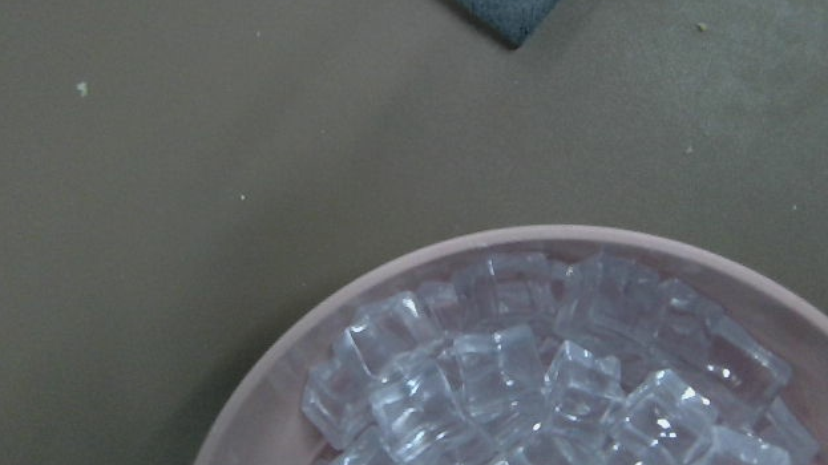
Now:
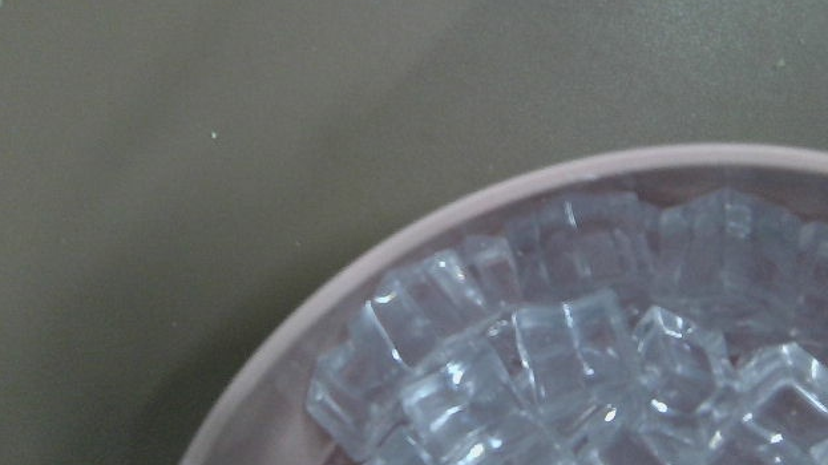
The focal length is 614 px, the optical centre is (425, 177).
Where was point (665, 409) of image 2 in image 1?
[575, 421]
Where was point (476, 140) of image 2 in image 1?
[446, 205]
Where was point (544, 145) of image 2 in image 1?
[499, 211]
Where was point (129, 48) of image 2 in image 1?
[182, 129]
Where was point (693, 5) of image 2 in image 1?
[618, 104]
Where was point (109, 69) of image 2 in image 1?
[166, 145]
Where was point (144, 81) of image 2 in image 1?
[192, 154]
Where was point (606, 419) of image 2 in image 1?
[533, 429]
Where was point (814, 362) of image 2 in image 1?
[691, 387]
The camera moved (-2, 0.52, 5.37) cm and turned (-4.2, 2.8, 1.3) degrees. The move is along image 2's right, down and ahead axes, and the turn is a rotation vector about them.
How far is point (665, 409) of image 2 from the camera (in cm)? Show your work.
In image 1: (575, 421)
Lens distortion: small
Corrected for the turn = (575, 421) rotated by (4.2, -2.8, -1.3) degrees = (545, 365)
Disparity in x = 545 - 665 = -120 px
Pixels from centre = 545 - 425 = 120 px
Depth = (focal length * move right - pixels from centre * move ahead) / disparity = (614 * (-2) - 120 * 5.37) / (-120) = (-1228 - 644.4) / (-120) = -1872.4 / (-120) = 15.6 cm
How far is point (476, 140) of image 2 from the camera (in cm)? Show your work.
In image 1: (446, 205)
Lens distortion: small
Corrected for the turn = (446, 205) rotated by (4.2, -2.8, -1.3) degrees = (416, 160)
Disparity in x = 416 - 476 = -60 px
Pixels from centre = 416 - 425 = -9 px
Depth = (focal length * move right - pixels from centre * move ahead) / disparity = (614 * (-2) - (-9) * 5.37) / (-60) = (-1228 - (-48.33)) / (-60) = -1179.67 / (-60) = 19.7 cm
